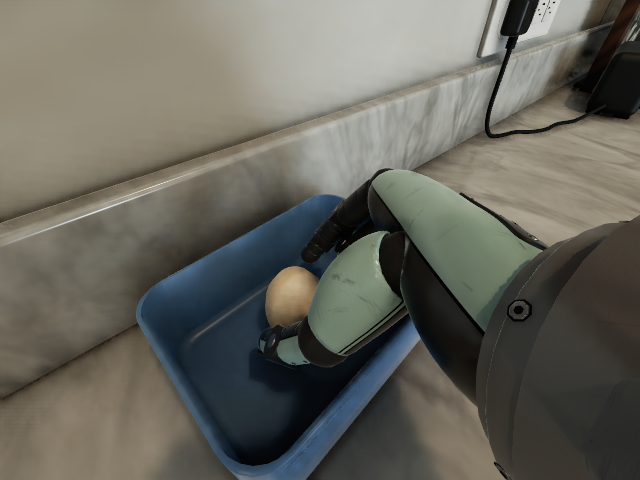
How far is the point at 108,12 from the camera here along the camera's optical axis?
142 millimetres

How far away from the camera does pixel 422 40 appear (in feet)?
0.984

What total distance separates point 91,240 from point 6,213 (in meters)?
0.039

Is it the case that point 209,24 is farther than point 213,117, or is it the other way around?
point 213,117

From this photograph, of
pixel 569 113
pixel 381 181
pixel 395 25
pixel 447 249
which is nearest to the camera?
pixel 447 249

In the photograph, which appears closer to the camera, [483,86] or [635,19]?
[483,86]

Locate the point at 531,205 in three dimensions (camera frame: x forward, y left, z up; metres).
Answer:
(0.320, -0.233, 0.038)

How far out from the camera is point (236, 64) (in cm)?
19.2

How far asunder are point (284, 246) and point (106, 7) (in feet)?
0.552

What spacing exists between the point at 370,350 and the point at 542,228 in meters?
0.228

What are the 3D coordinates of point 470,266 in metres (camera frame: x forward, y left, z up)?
(0.065, -0.033, -0.006)

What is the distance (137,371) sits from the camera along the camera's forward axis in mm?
192

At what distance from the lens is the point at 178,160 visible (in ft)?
0.649

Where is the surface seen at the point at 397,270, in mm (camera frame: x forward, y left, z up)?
(86, -23, -9)

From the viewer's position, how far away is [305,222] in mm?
240

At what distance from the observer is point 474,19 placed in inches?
13.44

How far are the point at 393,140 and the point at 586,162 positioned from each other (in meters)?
0.286

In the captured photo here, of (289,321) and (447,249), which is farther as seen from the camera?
(289,321)

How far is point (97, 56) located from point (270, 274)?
0.168 m

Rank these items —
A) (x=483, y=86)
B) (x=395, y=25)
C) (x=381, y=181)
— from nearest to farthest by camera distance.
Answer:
1. (x=381, y=181)
2. (x=395, y=25)
3. (x=483, y=86)

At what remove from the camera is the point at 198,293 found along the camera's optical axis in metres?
0.193

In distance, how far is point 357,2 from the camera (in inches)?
9.00

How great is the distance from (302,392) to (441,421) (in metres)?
0.082
